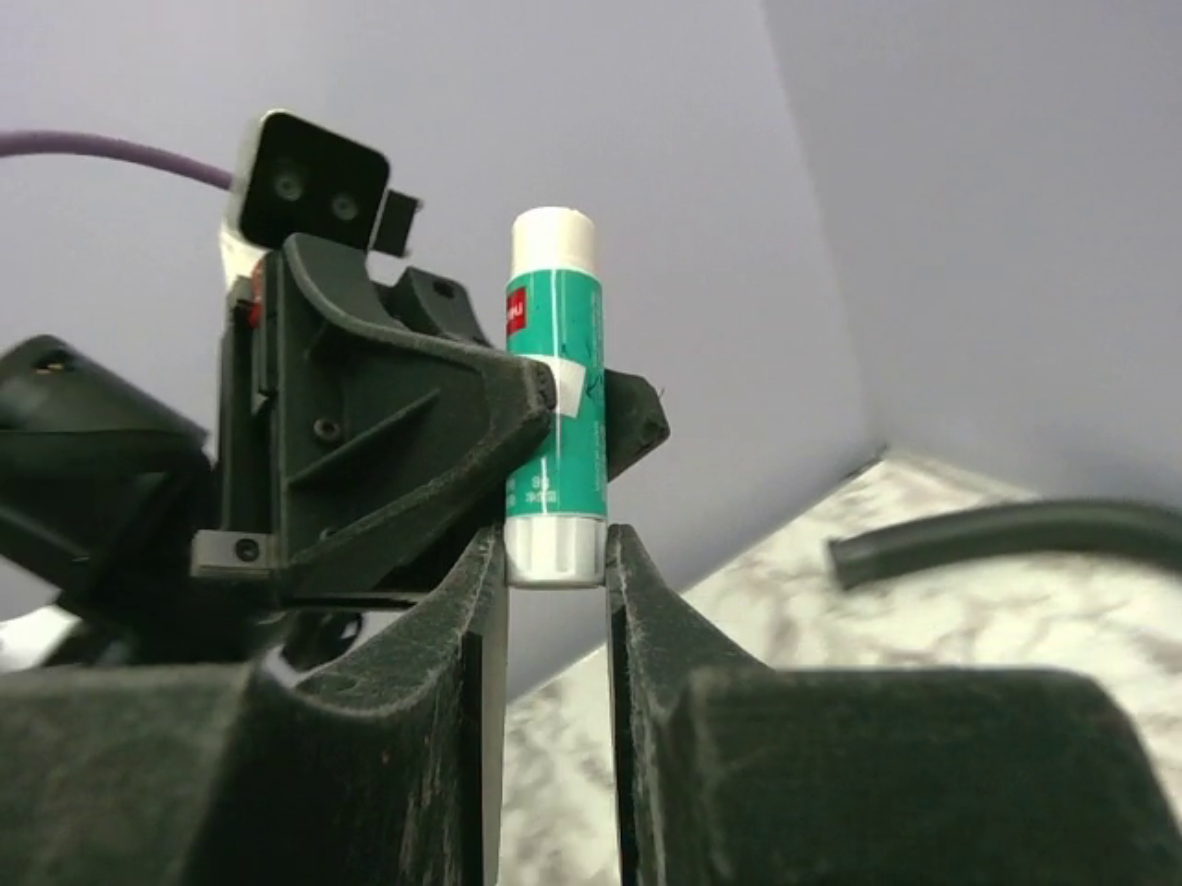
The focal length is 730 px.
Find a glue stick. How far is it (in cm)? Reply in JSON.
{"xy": [556, 497], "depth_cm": 12.8}
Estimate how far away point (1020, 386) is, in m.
0.684
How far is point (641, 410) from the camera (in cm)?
13.9
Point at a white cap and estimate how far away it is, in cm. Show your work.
Pixel: (551, 235)
Edges: (512, 241), (593, 241)
Size in the image = 593 - 512 = 81 px
True size ≈ 1.6 cm
Depth = focal length · true size / size in the image = 730 · 1.6 / 81 = 14.4 cm
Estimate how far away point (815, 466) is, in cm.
89.7
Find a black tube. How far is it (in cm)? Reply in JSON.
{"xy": [1131, 530], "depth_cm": 60.3}
